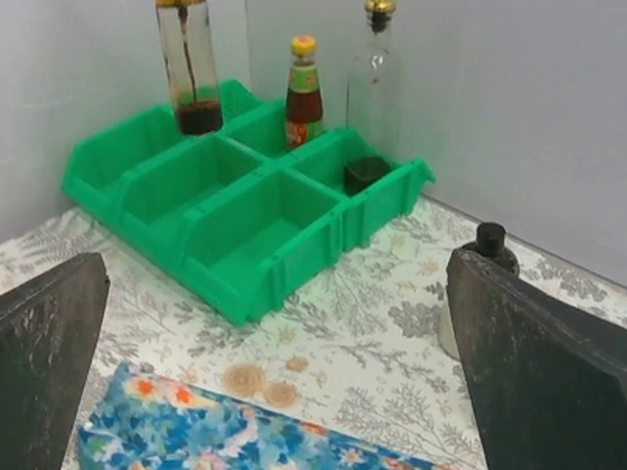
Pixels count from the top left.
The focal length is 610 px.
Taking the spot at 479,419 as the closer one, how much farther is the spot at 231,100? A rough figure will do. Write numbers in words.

Thirty-three inches

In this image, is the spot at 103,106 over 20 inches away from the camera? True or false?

True

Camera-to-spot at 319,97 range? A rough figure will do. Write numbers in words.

Thirty-two inches

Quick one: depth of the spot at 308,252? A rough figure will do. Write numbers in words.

Twenty-six inches

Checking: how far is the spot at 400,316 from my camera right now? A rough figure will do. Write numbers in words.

Twenty-six inches

